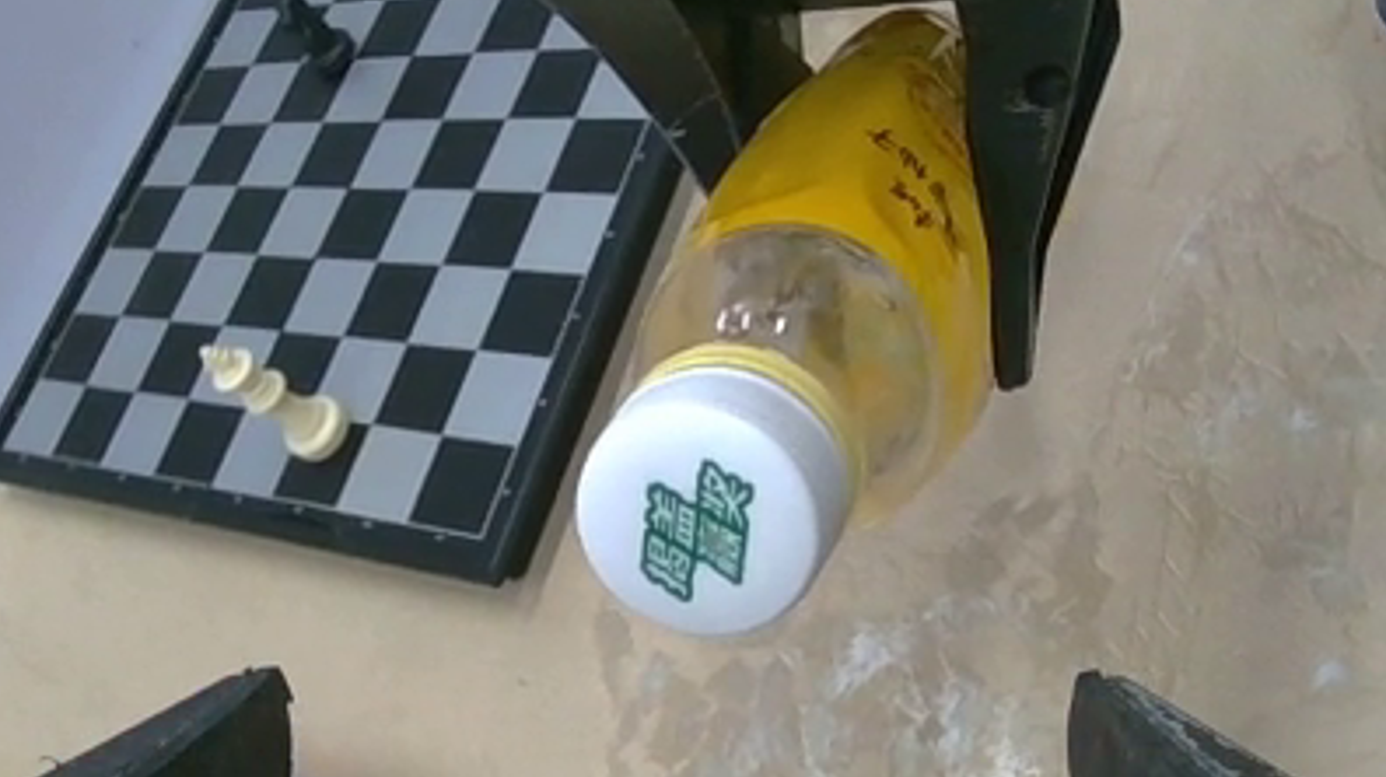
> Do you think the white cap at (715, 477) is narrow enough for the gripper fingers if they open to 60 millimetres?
Yes
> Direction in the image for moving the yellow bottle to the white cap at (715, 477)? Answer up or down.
Down
